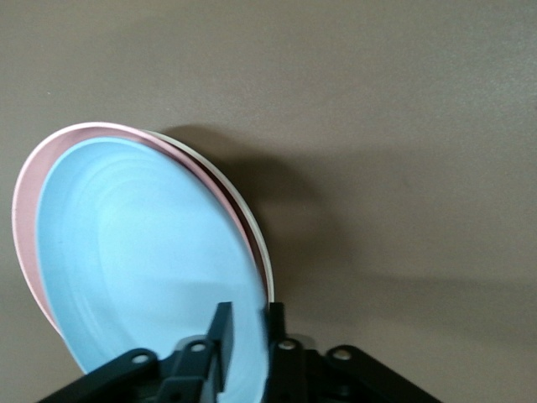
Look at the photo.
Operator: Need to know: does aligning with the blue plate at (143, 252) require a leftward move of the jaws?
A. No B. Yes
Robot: B
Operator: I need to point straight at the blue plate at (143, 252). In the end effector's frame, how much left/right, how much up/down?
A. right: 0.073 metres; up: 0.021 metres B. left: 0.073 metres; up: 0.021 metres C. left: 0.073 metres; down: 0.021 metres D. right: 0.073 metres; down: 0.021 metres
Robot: B
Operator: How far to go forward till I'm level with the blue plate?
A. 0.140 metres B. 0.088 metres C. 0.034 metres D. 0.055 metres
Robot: D
